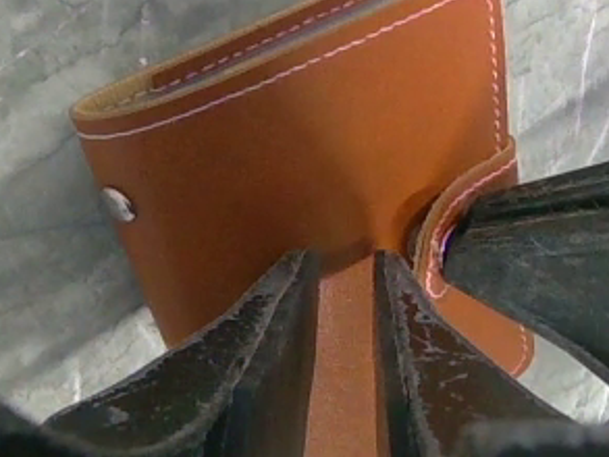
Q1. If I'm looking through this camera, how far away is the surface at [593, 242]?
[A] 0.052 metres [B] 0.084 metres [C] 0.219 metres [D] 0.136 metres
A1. D

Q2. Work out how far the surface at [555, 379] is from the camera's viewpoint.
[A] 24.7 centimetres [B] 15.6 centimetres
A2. A

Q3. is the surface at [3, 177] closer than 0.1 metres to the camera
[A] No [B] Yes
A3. A

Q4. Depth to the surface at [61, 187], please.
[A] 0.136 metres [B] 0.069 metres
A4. A

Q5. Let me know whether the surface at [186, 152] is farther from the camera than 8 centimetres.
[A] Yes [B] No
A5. A

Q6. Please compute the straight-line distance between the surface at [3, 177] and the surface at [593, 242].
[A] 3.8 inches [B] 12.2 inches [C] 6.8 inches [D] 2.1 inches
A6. A

